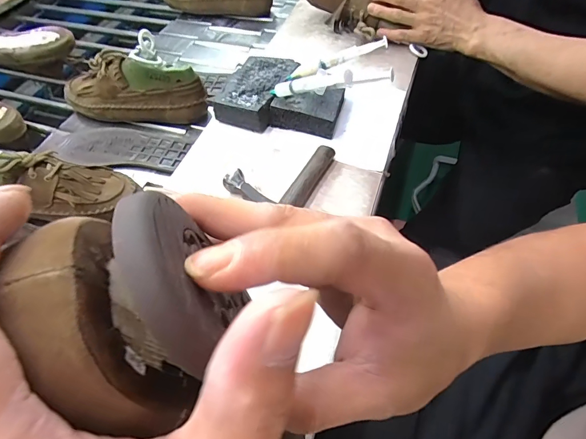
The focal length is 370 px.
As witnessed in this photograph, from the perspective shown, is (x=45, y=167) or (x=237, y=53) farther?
(x=237, y=53)

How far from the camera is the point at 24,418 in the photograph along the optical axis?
79mm

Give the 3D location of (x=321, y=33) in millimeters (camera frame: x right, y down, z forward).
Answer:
(50, -322, 647)

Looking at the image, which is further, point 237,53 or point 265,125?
point 237,53

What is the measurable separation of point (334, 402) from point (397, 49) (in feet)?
2.001

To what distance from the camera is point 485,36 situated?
0.543 meters

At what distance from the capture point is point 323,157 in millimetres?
449

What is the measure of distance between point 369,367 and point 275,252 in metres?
0.077

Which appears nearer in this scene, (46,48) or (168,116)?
(168,116)

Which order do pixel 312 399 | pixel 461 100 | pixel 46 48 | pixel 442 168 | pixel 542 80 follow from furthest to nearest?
1. pixel 442 168
2. pixel 461 100
3. pixel 46 48
4. pixel 542 80
5. pixel 312 399

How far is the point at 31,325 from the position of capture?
0.089 metres

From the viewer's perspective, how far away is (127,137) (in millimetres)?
597

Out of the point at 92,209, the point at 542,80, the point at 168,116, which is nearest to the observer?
the point at 92,209

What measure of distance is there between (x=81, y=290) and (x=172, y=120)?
1.835 ft

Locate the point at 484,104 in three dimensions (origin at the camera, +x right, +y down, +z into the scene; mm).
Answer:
(401, -242, 784)

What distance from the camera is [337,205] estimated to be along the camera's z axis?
0.431 metres

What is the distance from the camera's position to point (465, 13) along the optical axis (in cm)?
55.7

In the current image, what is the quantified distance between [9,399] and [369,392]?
0.122m

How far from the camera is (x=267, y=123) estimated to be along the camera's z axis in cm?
49.8

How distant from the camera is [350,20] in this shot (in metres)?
0.656

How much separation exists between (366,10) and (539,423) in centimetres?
59.7

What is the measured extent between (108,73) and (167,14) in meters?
0.366

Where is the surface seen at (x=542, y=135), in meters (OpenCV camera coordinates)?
(0.444, -0.149, 0.664)
